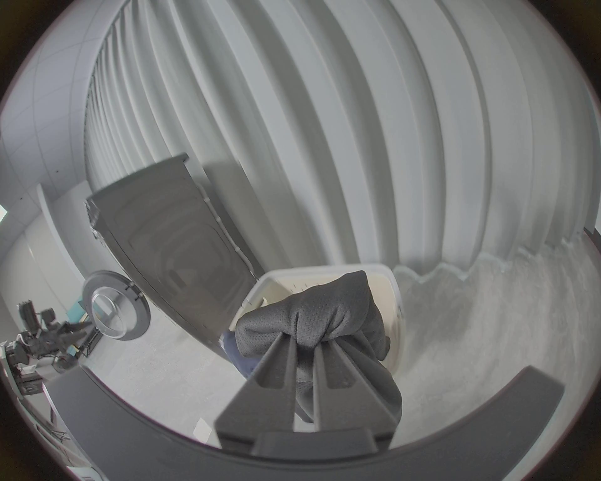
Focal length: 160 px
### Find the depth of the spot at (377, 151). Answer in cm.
Roughly 46.4 centimeters.

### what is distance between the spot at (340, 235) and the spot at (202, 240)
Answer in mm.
Roughly 564 millimeters.

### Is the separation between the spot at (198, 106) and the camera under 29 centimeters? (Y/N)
N.

